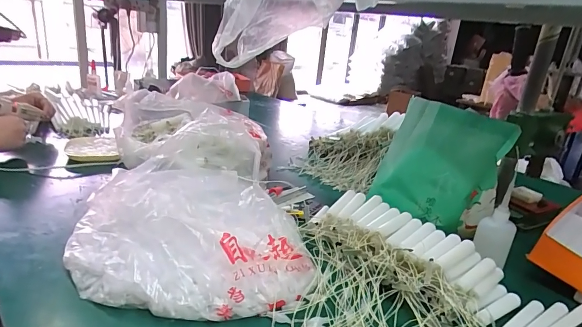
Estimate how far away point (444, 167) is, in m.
0.602
